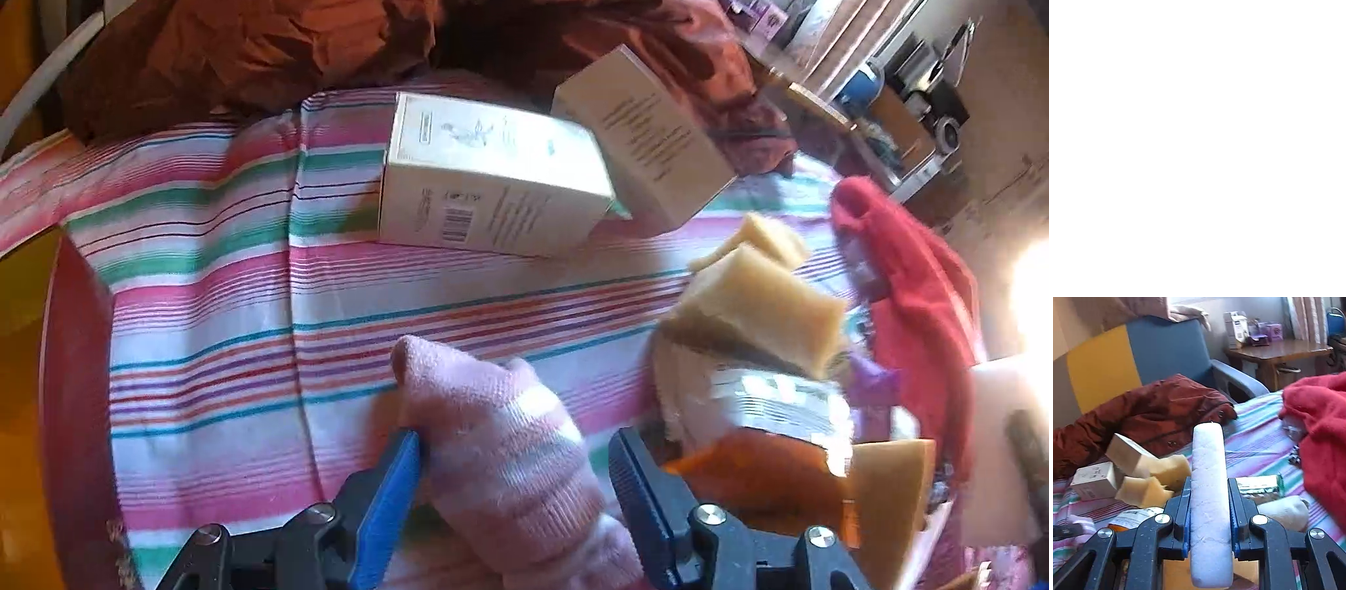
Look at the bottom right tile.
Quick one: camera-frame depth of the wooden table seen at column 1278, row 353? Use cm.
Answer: 81.6 cm
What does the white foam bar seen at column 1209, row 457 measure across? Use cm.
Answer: 1.9 cm
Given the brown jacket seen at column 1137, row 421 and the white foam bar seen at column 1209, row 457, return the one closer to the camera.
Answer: the white foam bar
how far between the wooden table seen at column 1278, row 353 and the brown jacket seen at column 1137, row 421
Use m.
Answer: 0.740 m
